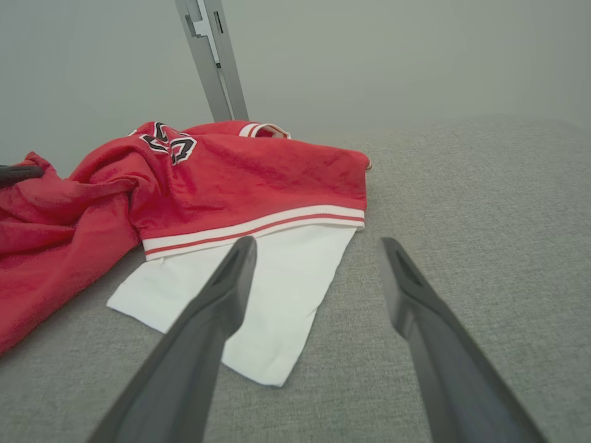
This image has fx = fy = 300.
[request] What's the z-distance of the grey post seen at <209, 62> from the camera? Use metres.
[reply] Its depth is about 0.598 m.
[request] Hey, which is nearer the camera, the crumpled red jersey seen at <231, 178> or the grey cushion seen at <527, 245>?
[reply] The grey cushion is the nearer one.
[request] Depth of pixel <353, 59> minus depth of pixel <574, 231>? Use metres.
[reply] 0.388 m farther.
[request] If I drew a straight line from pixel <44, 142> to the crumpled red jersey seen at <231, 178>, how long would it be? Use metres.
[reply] I get 0.706 m.
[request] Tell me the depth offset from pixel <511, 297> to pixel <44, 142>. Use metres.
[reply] 0.528 m.
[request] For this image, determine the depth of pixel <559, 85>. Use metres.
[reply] Roughly 0.611 m.
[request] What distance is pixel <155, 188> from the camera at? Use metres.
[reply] 0.230 m or so.
